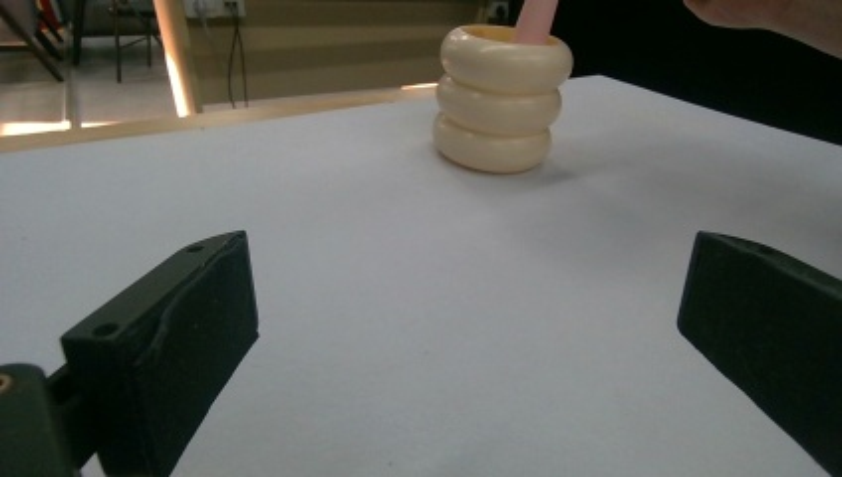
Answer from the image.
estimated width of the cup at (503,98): 100 mm.
